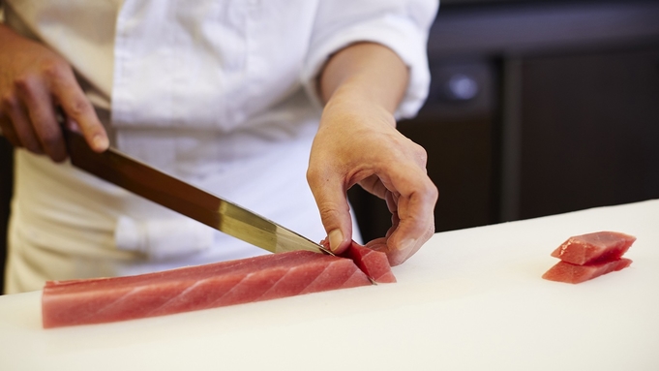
Which of the tuna slice at (198, 289) and the long knife is at the front, depth-wise? tuna slice
Check if the stack of tuna slices is closer to camera than pixel (53, 48). Yes
how far is the long knife at (184, 199) from the tuna slice at (198, 289) in real life
(in centimetres) 13.2
Measure how much further back pixel (154, 136) is relative to pixel (653, 312). (in centimetres) 23.5
What is the distance between the camera and pixel (83, 231) in centimetres? 98.1
How far is it from the stack of tuna slices at (589, 257) over to pixel (83, 231) in centimetres? 46.7
What is the distance between pixel (653, 312) and pixel (154, 136), measured point to point in centimetres? 46.1
